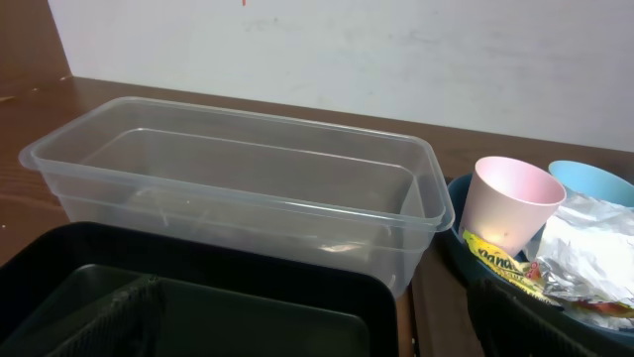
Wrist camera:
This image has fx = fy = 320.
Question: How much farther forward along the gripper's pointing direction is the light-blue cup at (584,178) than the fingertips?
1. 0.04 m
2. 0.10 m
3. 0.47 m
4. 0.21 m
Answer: 4

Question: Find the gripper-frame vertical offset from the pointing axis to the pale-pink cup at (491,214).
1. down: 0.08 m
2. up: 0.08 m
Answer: 1

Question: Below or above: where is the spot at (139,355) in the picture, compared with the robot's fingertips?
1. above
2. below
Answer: 2

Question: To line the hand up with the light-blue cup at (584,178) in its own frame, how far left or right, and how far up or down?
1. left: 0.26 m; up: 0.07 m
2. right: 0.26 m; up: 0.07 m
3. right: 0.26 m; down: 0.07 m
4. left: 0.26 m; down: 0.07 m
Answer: 3

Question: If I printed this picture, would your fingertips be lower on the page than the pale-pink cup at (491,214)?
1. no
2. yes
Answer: 2

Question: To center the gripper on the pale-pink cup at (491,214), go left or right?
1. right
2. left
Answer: 1

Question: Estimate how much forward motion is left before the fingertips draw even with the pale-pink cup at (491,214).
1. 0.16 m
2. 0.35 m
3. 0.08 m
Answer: 1

